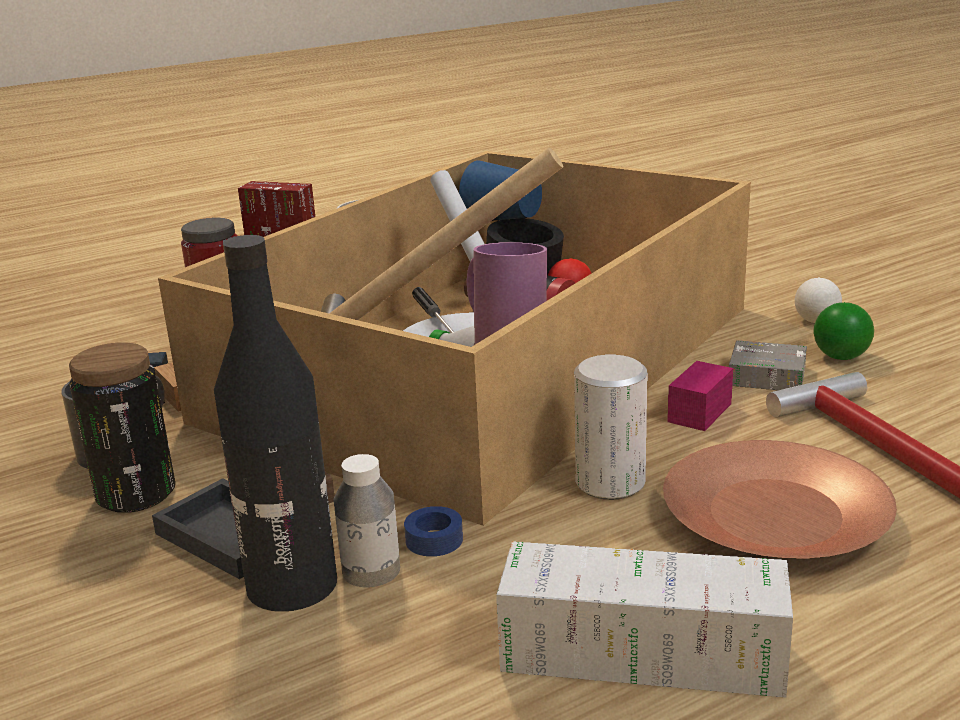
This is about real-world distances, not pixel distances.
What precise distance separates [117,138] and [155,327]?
128.8 cm

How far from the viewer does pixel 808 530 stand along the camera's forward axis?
0.949 meters

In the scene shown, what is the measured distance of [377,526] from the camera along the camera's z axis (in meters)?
0.889

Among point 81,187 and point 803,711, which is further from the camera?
point 81,187

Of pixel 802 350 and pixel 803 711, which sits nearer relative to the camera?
pixel 803 711

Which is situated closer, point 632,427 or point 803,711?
point 803,711

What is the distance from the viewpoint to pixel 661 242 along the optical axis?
1180 millimetres

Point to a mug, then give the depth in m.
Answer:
(505, 284), 1.055 m

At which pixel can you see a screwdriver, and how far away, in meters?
(429, 305), 1.382 meters

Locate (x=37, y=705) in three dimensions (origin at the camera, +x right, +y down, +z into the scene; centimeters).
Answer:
(-32.2, 25.1, 79.7)

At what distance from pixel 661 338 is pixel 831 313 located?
199 millimetres

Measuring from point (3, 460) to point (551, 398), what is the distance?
0.579 metres

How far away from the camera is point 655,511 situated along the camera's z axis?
3.266ft

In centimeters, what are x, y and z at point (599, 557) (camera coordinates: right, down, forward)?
(8.9, 14.7, 81.2)

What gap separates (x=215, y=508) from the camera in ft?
3.380

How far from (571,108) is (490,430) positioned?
1.836 m

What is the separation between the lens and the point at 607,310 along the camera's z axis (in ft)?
3.629

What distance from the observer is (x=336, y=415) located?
41.28 inches

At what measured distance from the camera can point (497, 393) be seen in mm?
962
